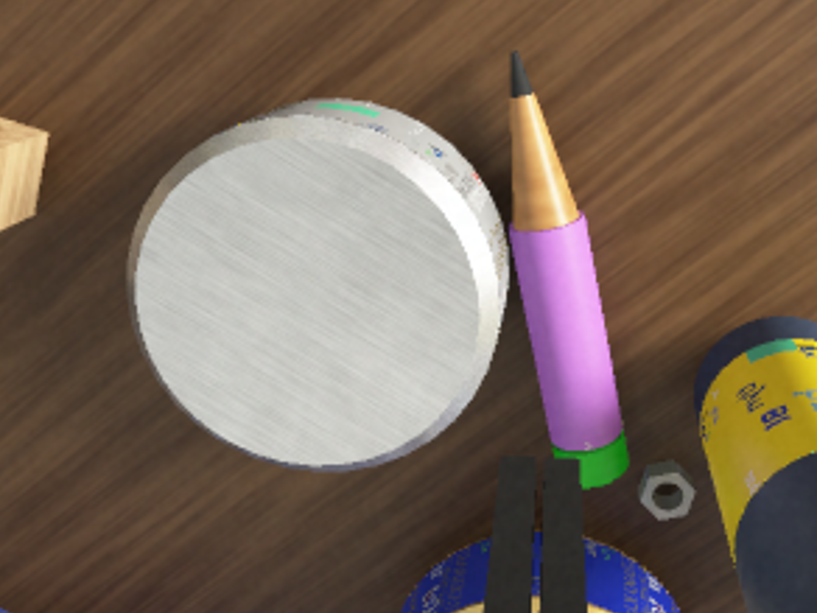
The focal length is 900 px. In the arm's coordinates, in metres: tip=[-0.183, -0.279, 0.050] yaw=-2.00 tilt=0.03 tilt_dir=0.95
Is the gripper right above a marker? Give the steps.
Marker: at (560, 298)
Going straight down, the gripper lands at: (555, 285)
Offset right in the image ≈ 0.001 m
Offset up in the image ≈ -0.003 m
Image right, in the arm's axes = (cos(yaw), sin(yaw)) = (cos(-2.00), sin(-2.00)) = (-0.416, -0.909)
Image up, in the arm's axes = (-sin(yaw), cos(yaw)) = (0.909, -0.416)
Move = offset right × image right + offset up × image up = 0.001 × (-0.416, -0.909) + (-0.003) × (0.909, -0.416) = (-0.003, 0.000) m
Goal = tip + move = (-0.183, -0.279) + (-0.003, 0.000) = (-0.186, -0.279) m
Length of the move = √((-0.003)² + 0.000²) = 0.003 m
Lined up (within 0.02 m)? 0.003 < 0.02, so yes
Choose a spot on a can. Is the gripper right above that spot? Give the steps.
Can: at (320, 284)
Going straight down, the gripper lands at: (555, 285)
Offset right in the image ≈ -0.051 m
Offset up in the image ≈ 0.004 m
Image right, in the arm's axes = (cos(yaw), sin(yaw)) = (cos(-2.00), sin(-2.00)) = (-0.416, -0.909)
Image up, in the arm's axes = (-sin(yaw), cos(yaw)) = (0.909, -0.416)
Move = offset right × image right + offset up × image up = -0.051 × (-0.416, -0.909) + 0.004 × (0.909, -0.416) = (0.025, 0.045) m
Goal = tip + move = (-0.183, -0.279) + (0.025, 0.045) = (-0.158, -0.234) m
Length of the move = √(0.025² + 0.045²) = 0.051 m
Lined up (within 0.02 m)? 0.051 ≥ 0.02, so no
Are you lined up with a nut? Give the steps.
Nut: at (667, 502)
Going straight down, the gripper lands at: (555, 285)
Offset right in the image ≈ 0.032 m
Offset up in the image ≈ -0.066 m
Image right, in the arm's axes = (cos(yaw), sin(yaw)) = (cos(-2.00), sin(-2.00)) = (-0.416, -0.909)
Image up, in the arm's axes = (-sin(yaw), cos(yaw)) = (0.909, -0.416)
Move = offset right × image right + offset up × image up = 0.032 × (-0.416, -0.909) + (-0.066) × (0.909, -0.416) = (-0.073, -0.002) m
Goal = tip + move = (-0.183, -0.279) + (-0.073, -0.002) = (-0.256, -0.281) m
Length of the move = √((-0.073)² + (-0.002)²) = 0.073 m
Lined up (within 0.02 m)? 0.073 ≥ 0.02, so no
